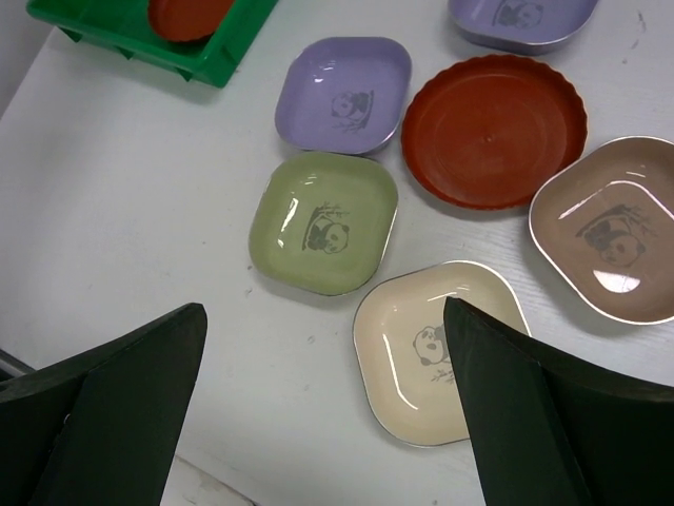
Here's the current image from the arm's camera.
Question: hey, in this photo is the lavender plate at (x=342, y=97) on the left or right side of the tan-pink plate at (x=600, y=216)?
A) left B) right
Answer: A) left

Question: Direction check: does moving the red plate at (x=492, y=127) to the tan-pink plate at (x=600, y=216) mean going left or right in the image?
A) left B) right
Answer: B) right

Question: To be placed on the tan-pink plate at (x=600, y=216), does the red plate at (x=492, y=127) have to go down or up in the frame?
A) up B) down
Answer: B) down

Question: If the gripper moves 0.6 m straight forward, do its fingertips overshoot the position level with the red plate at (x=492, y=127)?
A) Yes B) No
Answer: A) Yes

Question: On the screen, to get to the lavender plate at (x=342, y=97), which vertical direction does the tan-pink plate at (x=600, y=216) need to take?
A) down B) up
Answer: B) up

